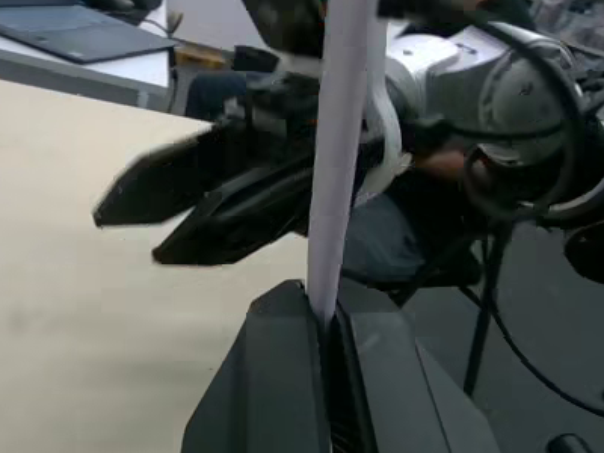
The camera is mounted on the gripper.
the camera and pixel x=376, y=169 less than 0.4 meters apart? Answer yes or no.
yes
the camera and pixel x=369, y=15 less than 0.03 meters apart? Answer yes or no.
no
the camera and pixel x=292, y=109 less than 0.5 meters apart? Answer yes or no.
yes
the camera and pixel x=36, y=33 less than 0.4 meters apart? Answer yes or no.
no
